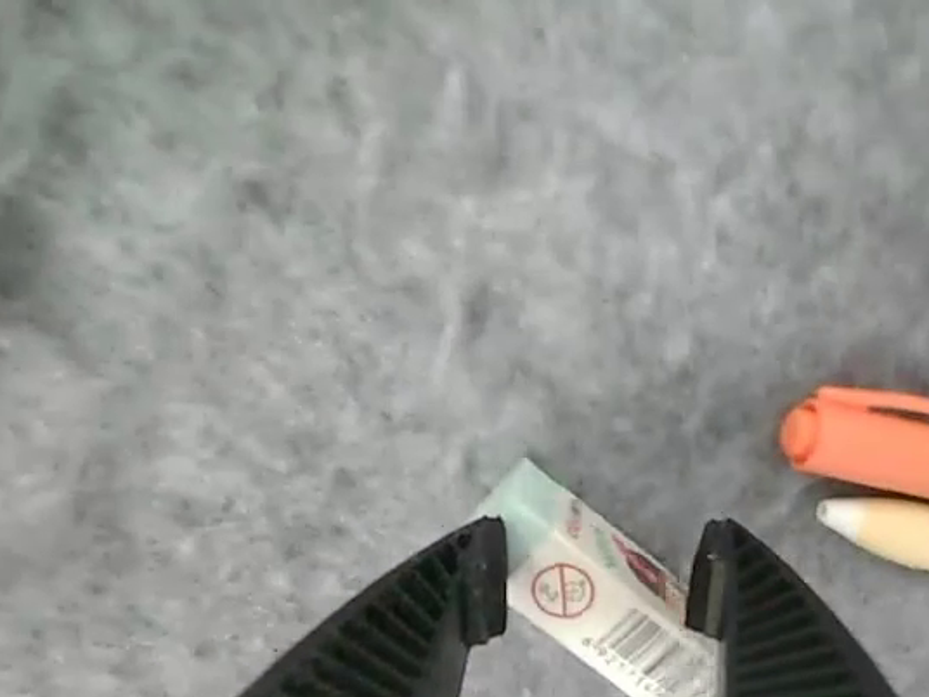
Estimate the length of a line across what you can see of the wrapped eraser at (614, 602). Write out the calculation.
True span: about 2.1 cm
Opposite edges: (574, 655), (651, 556)
Span in pixels = sqrt((651 - 574)^2 + (655 - 556)^2) = 125 px
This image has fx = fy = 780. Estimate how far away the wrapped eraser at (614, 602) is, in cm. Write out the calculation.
Depth = focal length * true span / span in pixels = 780 * 2.1 / 125 = 13.1 cm
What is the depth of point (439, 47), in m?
0.112
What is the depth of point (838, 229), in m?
0.122
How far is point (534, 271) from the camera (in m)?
0.122
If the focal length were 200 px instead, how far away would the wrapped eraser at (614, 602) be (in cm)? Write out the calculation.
Depth = focal length * true span / span in pixels = 200 * 2.1 / 125 = 3.4 cm
